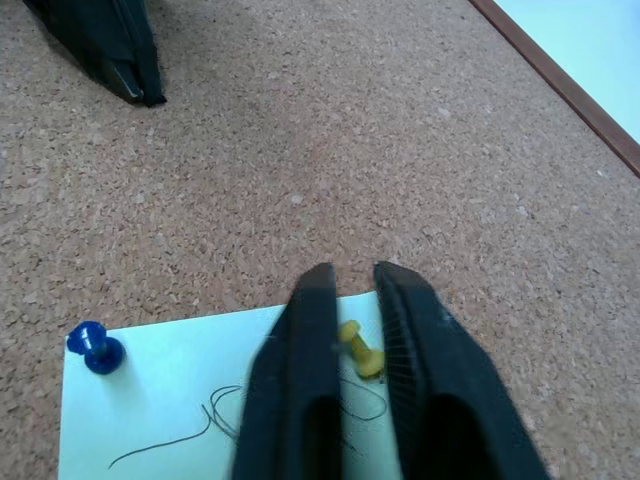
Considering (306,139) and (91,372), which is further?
(306,139)

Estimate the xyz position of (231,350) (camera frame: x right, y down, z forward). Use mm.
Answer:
(-19, 26, 92)

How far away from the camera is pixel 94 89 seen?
127 mm

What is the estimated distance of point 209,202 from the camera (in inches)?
4.47

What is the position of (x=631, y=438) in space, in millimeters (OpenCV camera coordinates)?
(84, 53, 103)

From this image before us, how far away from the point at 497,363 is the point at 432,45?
0.16m

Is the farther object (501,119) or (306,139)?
(501,119)

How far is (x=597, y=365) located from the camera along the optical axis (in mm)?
114

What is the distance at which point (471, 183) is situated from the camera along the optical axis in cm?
14.5

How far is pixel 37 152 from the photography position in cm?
10.9

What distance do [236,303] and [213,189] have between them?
37 millimetres

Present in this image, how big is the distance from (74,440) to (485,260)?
11.8 cm

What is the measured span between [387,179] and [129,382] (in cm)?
9.8

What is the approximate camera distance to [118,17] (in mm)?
115

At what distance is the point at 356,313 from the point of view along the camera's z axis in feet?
0.34

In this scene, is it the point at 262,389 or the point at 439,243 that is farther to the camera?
the point at 439,243

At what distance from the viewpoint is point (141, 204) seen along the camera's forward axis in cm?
10.8
